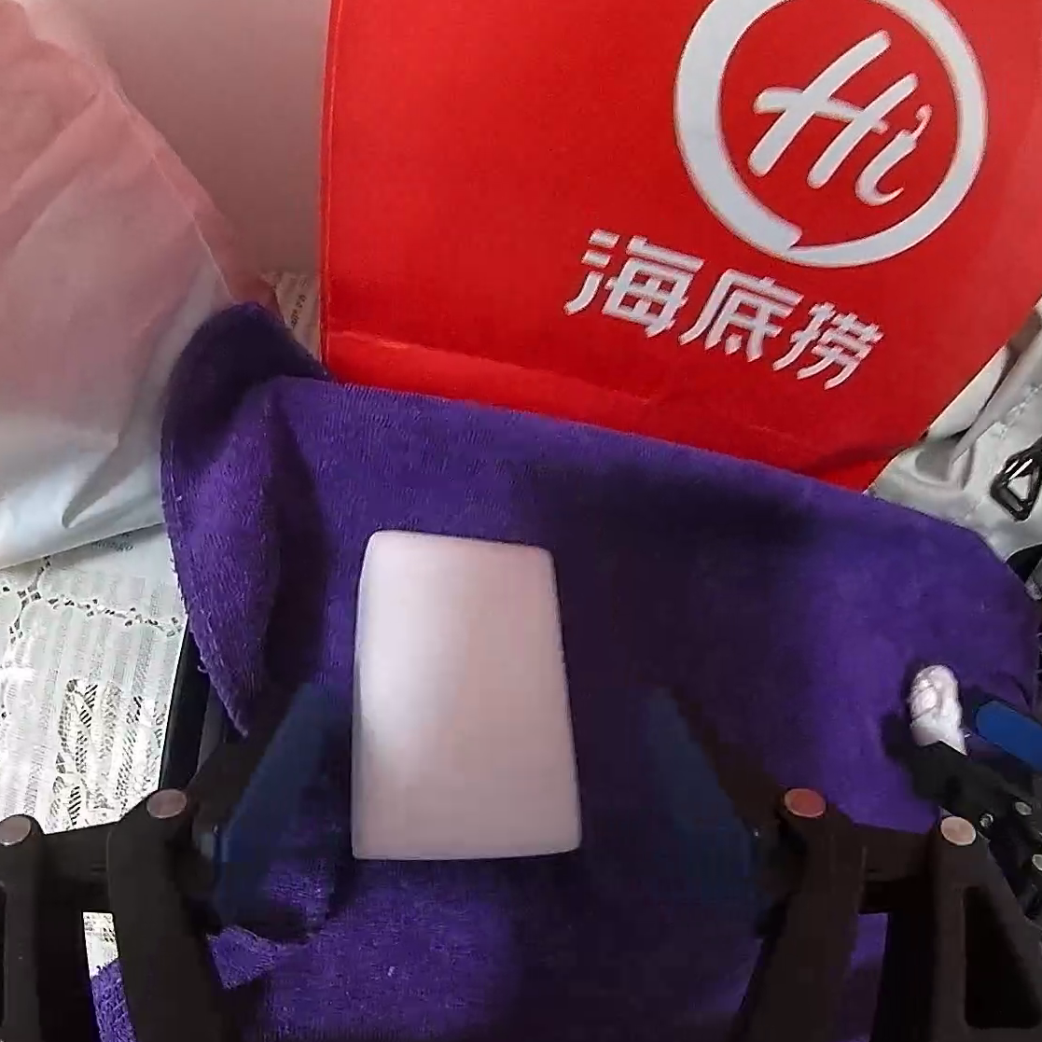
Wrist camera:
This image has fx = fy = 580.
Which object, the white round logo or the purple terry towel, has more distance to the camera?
The purple terry towel.
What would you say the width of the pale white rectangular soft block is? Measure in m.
0.050 meters.
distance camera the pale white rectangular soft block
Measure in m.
0.125 meters.
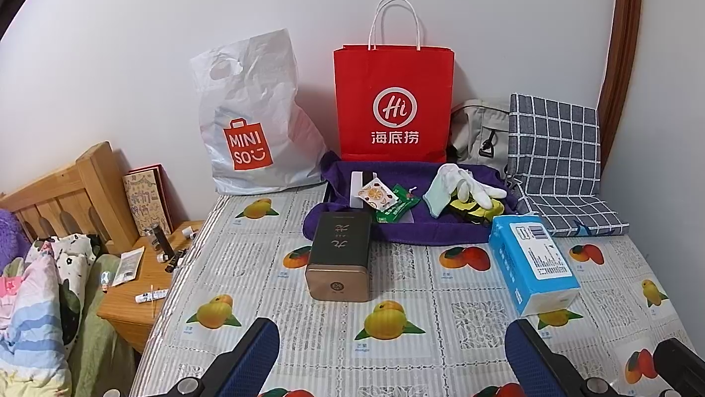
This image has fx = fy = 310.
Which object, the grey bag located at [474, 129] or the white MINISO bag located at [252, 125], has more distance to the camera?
The grey bag.
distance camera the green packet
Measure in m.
0.537 meters.
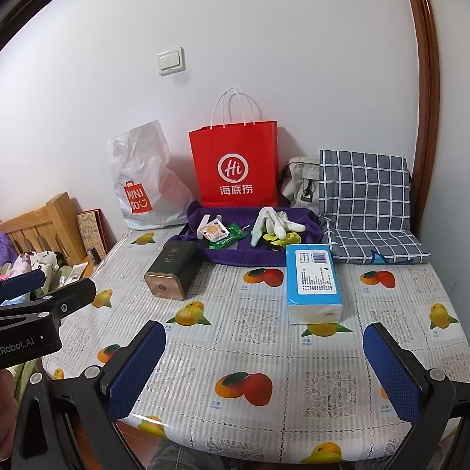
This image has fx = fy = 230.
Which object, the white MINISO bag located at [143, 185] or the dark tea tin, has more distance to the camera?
The white MINISO bag.
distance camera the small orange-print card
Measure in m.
0.573 meters.
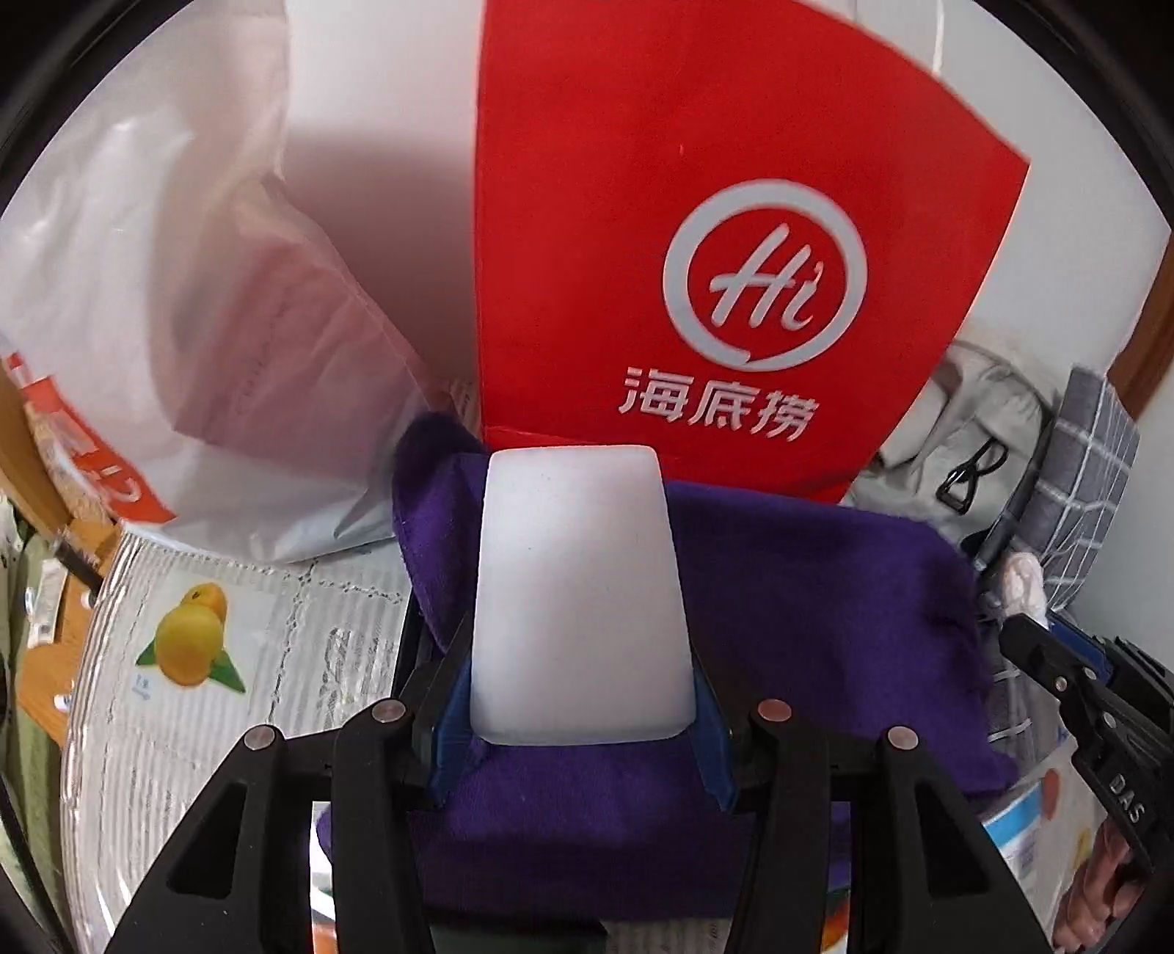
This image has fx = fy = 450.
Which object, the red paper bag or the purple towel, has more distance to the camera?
The purple towel.
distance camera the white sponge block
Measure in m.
0.104 meters.
